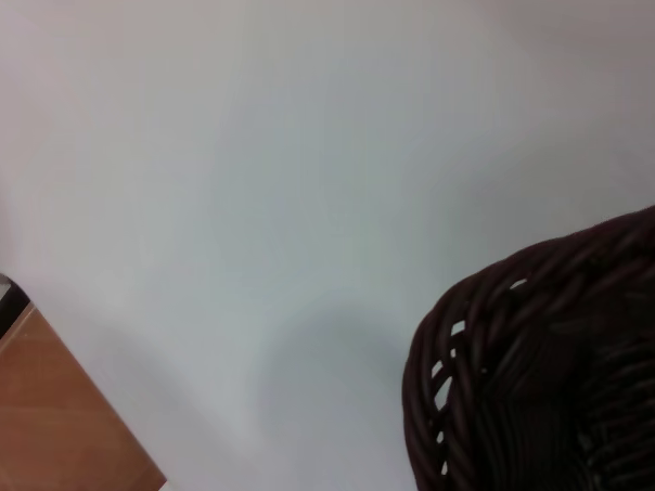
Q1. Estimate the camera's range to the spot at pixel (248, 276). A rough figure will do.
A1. It's about 11 in away.

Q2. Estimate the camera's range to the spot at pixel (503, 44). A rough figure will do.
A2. It's about 10 in away.

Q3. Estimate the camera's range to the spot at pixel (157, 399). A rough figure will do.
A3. It's about 12 in away.

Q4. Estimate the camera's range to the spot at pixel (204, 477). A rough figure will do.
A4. It's about 12 in away.

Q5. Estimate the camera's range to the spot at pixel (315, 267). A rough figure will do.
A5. It's about 11 in away.

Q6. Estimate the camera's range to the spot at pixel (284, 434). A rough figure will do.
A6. It's about 11 in away.

